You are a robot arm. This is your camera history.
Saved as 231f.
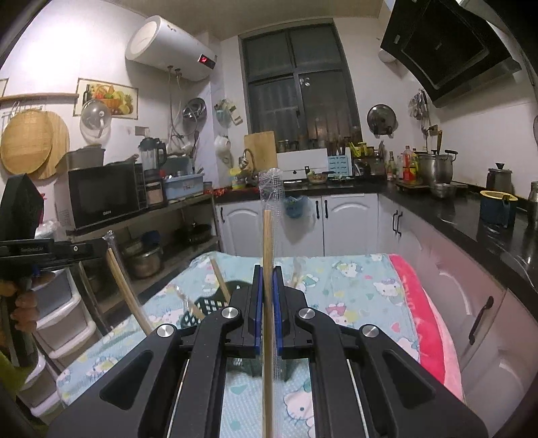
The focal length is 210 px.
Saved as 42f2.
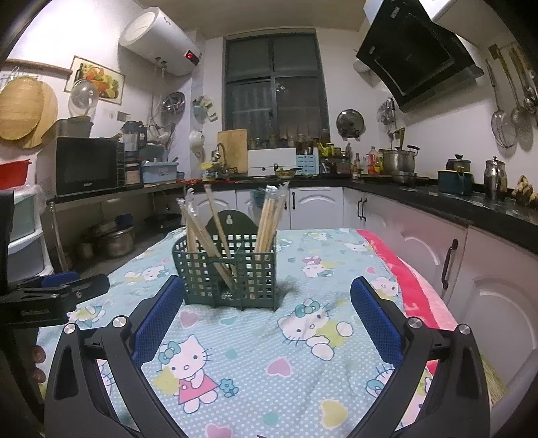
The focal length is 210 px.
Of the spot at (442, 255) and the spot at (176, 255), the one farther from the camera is the spot at (442, 255).
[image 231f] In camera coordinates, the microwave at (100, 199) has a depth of 71.6 centimetres.
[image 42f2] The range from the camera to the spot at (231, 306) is 34.3 centimetres.
